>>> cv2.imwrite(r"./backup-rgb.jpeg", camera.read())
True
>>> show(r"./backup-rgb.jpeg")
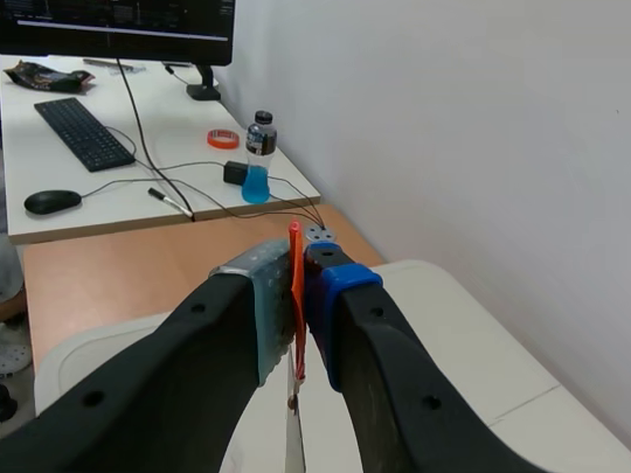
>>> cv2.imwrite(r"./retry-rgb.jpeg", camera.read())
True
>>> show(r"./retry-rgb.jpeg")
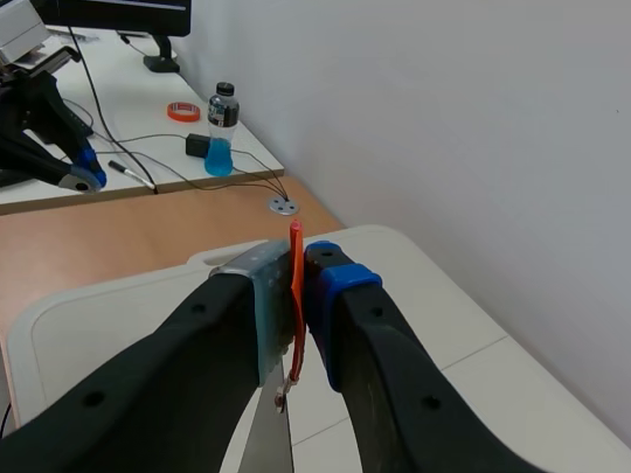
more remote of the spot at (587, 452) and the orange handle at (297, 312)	the spot at (587, 452)
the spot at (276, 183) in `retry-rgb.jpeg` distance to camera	1.180 m
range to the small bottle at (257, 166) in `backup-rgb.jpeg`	1.107 m
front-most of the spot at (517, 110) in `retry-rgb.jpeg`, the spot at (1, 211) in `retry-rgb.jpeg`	the spot at (517, 110) in `retry-rgb.jpeg`
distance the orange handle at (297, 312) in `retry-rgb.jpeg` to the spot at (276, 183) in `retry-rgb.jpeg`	1.074 m
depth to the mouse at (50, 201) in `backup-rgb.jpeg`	0.970 m
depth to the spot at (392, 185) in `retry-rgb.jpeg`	0.924 m
